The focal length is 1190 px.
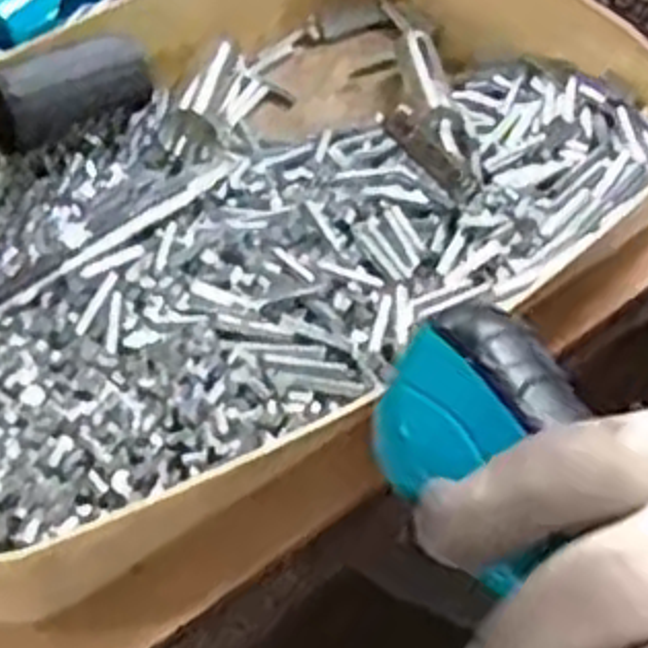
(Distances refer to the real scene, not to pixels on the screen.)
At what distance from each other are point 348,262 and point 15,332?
115 mm

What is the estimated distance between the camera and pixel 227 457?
0.365m

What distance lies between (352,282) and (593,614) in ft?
0.703

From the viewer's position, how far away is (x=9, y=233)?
458 mm

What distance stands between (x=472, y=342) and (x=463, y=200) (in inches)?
7.25

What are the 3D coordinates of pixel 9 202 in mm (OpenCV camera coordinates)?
(-121, -47, 469)

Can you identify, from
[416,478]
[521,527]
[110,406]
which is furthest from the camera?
[110,406]

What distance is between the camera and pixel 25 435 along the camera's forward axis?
37.0 cm

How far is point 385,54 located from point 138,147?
122 millimetres

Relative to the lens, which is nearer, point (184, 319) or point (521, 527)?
point (521, 527)

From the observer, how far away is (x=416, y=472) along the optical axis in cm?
24.5

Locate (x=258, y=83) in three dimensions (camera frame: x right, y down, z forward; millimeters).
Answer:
(-29, -106, 527)

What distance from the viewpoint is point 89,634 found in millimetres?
373

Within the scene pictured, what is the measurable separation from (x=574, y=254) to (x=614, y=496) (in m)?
0.224

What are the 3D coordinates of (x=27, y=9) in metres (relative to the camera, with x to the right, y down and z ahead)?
(-0.126, -0.134, 0.514)

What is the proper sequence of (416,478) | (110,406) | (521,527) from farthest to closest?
(110,406)
(416,478)
(521,527)

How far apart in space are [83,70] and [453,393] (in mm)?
283

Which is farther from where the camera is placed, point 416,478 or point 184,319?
point 184,319

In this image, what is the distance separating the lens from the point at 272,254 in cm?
42.2

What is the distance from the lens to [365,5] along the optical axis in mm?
561

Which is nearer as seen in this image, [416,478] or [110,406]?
[416,478]

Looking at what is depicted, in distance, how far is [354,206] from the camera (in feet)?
1.429

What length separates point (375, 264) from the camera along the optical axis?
412 millimetres
